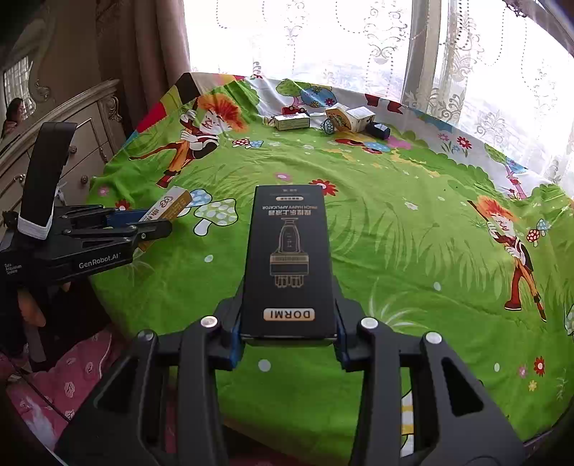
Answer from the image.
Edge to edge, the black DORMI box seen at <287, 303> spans 4 centimeters.
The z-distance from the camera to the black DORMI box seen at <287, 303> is 8 centimeters.
